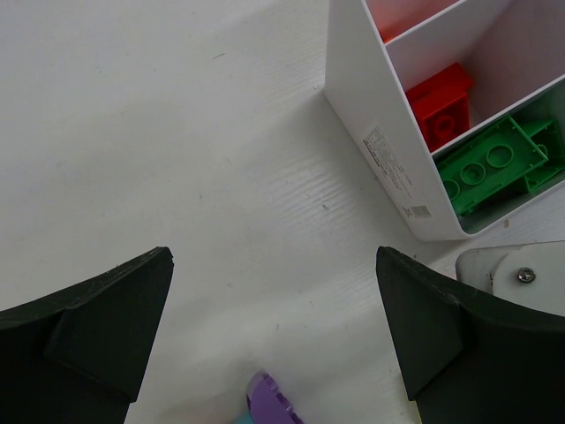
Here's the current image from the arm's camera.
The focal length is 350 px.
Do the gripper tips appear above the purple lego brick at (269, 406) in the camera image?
yes
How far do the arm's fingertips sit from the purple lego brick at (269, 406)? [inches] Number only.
4.5
